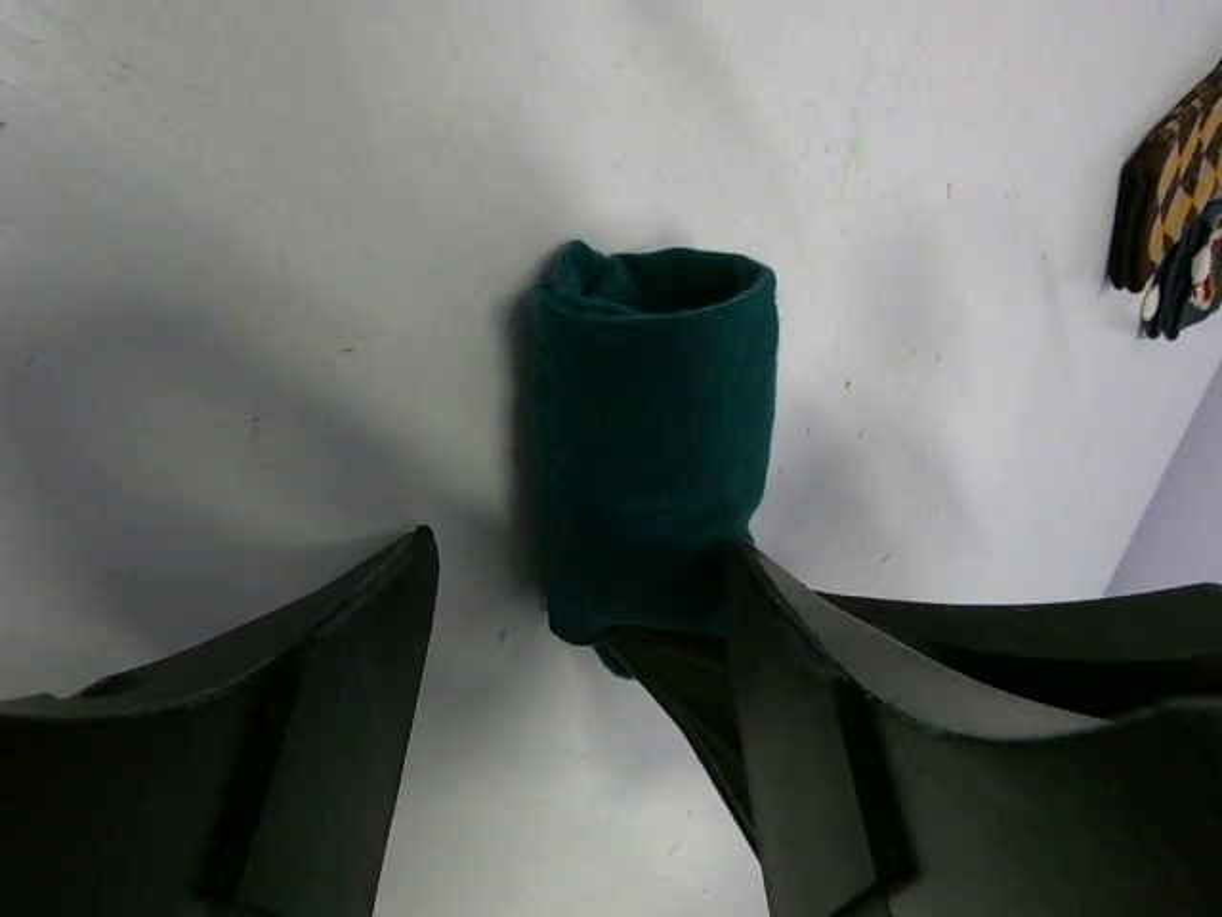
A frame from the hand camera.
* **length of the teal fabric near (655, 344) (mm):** 81
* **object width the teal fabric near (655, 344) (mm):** 48
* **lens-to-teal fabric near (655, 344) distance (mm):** 135
